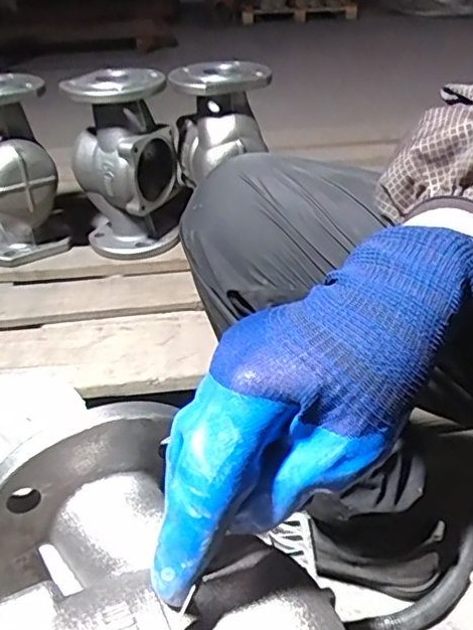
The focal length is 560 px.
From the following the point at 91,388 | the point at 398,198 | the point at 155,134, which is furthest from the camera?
the point at 155,134

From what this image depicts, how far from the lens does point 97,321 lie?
0.811m

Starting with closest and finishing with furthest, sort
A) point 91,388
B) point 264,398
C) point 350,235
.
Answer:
point 264,398 < point 350,235 < point 91,388

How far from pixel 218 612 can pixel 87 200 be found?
101.9 centimetres

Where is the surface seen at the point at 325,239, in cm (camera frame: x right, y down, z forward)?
(6.4, -5.5, 40.7)

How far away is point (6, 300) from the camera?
33.54 inches

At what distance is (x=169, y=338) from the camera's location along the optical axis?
771mm

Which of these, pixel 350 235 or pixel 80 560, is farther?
pixel 350 235

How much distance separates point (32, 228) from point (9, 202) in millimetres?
71

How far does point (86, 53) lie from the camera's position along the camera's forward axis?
2466mm

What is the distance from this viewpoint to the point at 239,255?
1.376ft

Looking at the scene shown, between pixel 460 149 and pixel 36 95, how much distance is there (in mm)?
719

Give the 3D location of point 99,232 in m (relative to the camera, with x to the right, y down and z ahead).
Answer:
(-0.244, -0.146, 0.992)

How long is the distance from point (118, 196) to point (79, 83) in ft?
0.581

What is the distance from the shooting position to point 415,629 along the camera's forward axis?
1.849ft

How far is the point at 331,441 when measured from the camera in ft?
0.685

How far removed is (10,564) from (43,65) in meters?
2.205

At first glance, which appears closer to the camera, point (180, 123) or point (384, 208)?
point (384, 208)

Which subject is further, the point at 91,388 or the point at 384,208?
the point at 91,388

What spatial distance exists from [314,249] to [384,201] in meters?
0.106

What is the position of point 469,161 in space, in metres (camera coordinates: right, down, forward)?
(0.108, -0.071, 0.261)

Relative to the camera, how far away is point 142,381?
703 mm

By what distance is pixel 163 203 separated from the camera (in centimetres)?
96.0
